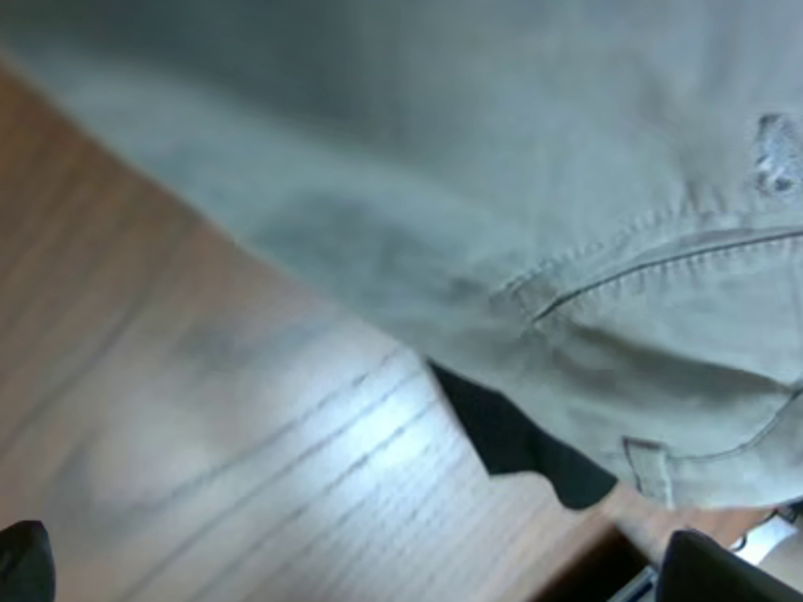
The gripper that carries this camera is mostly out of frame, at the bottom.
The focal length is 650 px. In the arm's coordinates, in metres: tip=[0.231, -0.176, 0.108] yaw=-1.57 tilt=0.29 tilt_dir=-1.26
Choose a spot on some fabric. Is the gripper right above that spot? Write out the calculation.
Fabric: at (637, 189)
Where the gripper would land: (253, 328)
Offset right in the picture ≈ 0.084 m
Offset up in the picture ≈ 0.049 m
Picture right, in the arm's axes = (cos(yaw), sin(yaw)) = (cos(-1.57), sin(-1.57)) = (0.001, -1.000)
Picture up, in the arm's axes = (-sin(yaw), cos(yaw)) = (1.000, 0.001)
Move = offset right * picture right + offset up * picture up = 0.084 * (0.001, -1.000) + 0.049 * (1.000, 0.001) = (0.049, -0.084) m
Goal = tip + move = (0.231, -0.176) + (0.049, -0.084) = (0.280, -0.260) m
Distance to move = sqrt(0.049^2 + (-0.084)^2) = 0.097 m
Lined up (within 0.02 m)? 0.097 >= 0.02, so no
